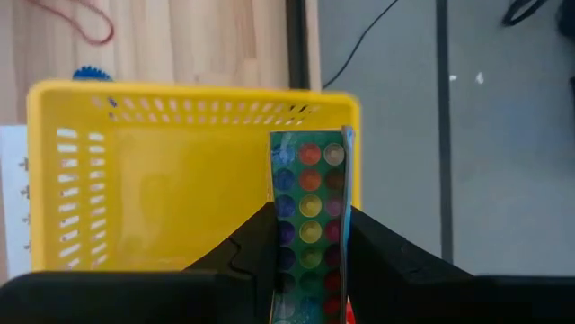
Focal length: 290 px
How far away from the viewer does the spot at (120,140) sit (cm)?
17.6 centimetres
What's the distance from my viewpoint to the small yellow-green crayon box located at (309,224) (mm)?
88 millimetres
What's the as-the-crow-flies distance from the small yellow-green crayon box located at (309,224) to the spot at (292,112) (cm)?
9.0 centimetres
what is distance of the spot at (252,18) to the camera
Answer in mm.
338 millimetres
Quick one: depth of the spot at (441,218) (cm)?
139.4 centimetres
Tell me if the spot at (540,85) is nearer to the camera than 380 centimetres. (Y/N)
Y
